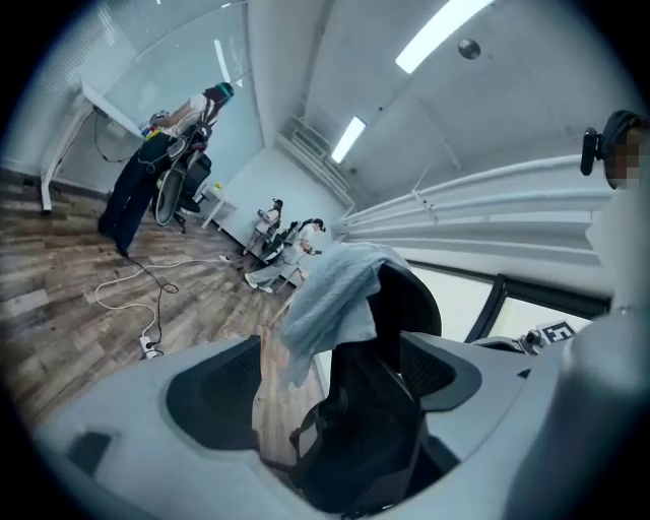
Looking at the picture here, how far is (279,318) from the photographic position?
2.058m

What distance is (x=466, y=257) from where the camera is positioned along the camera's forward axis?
110.7cm

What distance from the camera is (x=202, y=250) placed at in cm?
197.6

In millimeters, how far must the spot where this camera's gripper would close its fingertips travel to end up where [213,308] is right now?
1631

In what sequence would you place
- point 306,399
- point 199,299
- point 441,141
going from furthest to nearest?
point 441,141 > point 199,299 > point 306,399

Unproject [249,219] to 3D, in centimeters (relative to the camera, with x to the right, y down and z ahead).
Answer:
(-202.2, -101.2, 352.6)

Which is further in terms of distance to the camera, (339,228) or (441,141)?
(339,228)

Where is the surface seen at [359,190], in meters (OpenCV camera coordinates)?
(0.748, -1.819, 3.764)

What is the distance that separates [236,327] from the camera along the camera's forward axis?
4.082 ft

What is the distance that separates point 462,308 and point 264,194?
4.326 metres

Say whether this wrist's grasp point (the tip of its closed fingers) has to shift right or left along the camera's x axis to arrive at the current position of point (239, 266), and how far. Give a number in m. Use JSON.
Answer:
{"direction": "left", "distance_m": 1.674}

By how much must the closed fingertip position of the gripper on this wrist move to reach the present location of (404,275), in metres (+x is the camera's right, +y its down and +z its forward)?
(0.098, -0.031, 0.096)

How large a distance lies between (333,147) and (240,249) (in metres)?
3.233

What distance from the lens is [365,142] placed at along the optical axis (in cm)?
250.5

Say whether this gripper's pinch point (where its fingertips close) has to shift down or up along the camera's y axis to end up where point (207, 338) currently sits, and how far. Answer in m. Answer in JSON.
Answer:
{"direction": "down", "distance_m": 0.530}

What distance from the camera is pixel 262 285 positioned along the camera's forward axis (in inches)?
100.39

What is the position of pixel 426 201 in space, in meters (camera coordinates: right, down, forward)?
(0.917, -0.563, 1.284)

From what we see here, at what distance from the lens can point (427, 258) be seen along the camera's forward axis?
1.662 meters

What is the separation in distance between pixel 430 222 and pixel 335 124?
9.314ft

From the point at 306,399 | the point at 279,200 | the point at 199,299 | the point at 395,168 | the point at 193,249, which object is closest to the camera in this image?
the point at 306,399

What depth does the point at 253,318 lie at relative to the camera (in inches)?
62.36

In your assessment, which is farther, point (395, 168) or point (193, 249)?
point (395, 168)

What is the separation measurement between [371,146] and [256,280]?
323.9 cm

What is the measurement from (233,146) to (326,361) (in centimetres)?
399.1

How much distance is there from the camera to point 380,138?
221.1cm

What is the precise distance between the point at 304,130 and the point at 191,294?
409.6 cm
